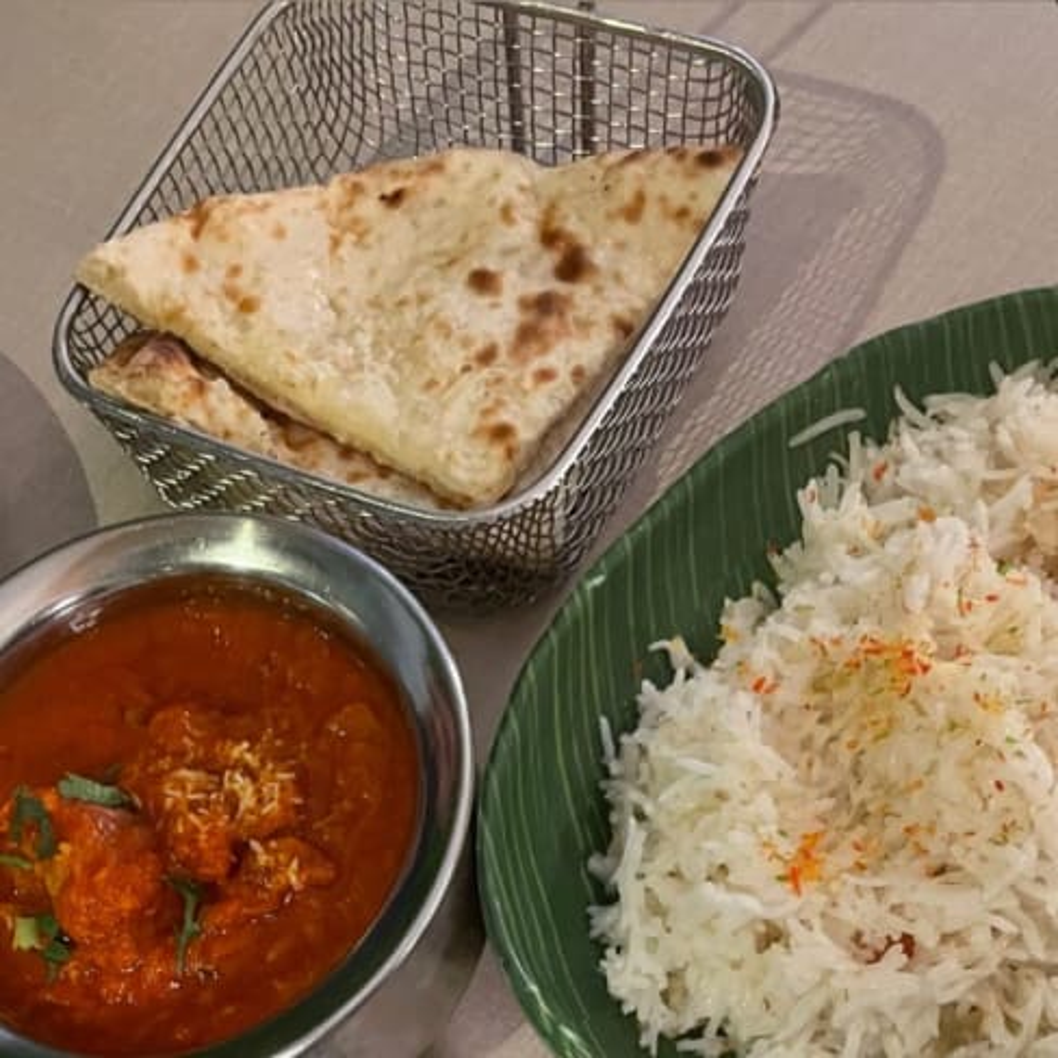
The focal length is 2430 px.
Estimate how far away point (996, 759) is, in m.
0.55
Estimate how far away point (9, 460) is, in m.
0.71
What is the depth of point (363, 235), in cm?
67.6
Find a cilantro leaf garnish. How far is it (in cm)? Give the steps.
Location: (187, 920)
Opposite edges: (183, 972), (187, 879)
Size in the image = sqrt((187 - 183)^2 + (972 - 879)^2) = 93 px
True size ≈ 2.1 cm
Distance = focal length * true size / size in the image = 2430 * 2.1 / 93 = 54.9 cm
